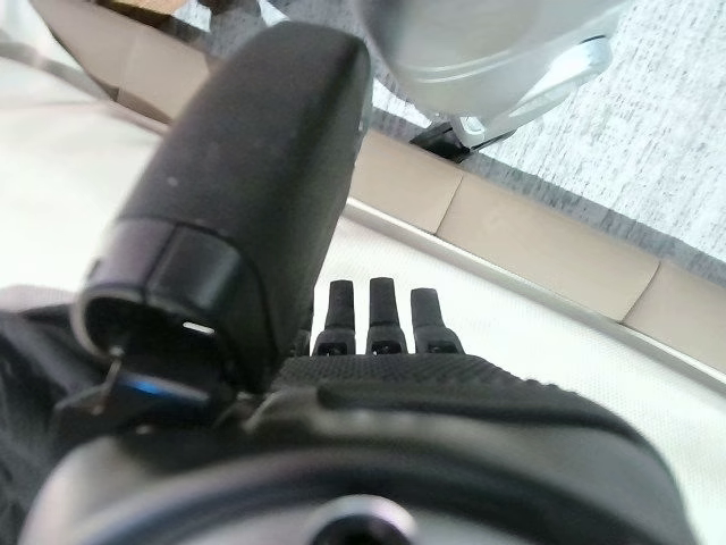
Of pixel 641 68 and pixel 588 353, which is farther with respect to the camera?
pixel 641 68

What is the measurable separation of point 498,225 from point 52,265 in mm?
447

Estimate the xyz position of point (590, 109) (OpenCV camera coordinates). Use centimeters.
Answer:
(36.7, -23.2, 49.2)

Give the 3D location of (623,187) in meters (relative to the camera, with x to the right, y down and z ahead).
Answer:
(0.432, -0.124, 0.512)

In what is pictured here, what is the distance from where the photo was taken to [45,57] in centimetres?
43.7

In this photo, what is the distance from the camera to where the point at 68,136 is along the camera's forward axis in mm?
352

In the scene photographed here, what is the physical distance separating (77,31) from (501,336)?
0.652 m

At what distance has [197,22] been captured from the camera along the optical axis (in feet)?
2.108

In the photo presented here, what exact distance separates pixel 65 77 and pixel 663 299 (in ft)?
2.466

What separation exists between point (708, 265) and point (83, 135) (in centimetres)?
85.9

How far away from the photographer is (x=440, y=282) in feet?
1.035

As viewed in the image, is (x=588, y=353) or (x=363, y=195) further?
(x=363, y=195)

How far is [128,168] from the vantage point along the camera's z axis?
13.43 inches

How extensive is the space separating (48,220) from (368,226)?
0.307m

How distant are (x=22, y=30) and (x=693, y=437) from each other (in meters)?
0.842

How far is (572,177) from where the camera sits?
524 millimetres

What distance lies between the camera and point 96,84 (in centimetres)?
44.6

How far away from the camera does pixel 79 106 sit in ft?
1.248

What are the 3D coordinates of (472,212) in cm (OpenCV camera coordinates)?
(15.2, -6.4, 37.9)

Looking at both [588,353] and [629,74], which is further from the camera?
[629,74]

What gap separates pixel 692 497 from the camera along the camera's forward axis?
23.9 cm
